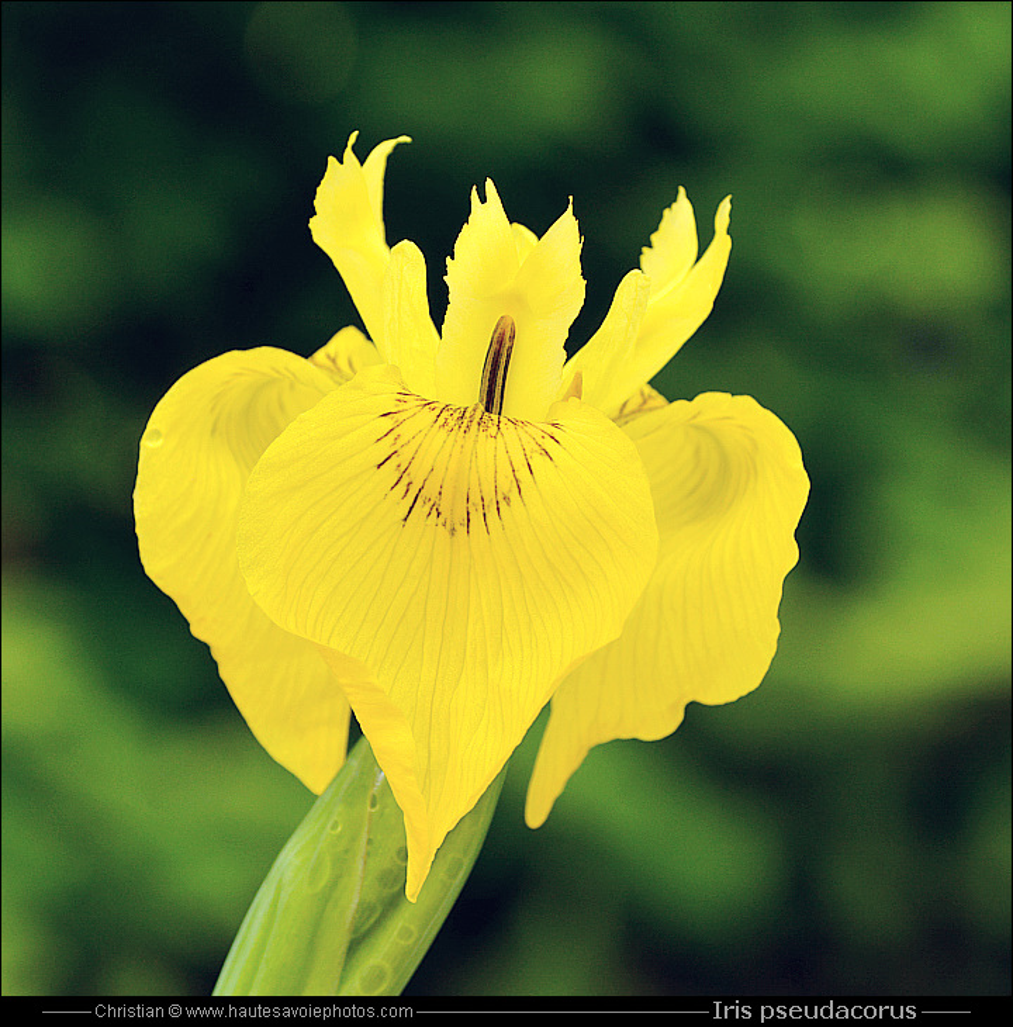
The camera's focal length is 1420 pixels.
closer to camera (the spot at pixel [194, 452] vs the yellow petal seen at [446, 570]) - the yellow petal seen at [446, 570]
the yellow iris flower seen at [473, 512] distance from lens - 153 mm
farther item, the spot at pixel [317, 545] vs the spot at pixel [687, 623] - the spot at pixel [687, 623]
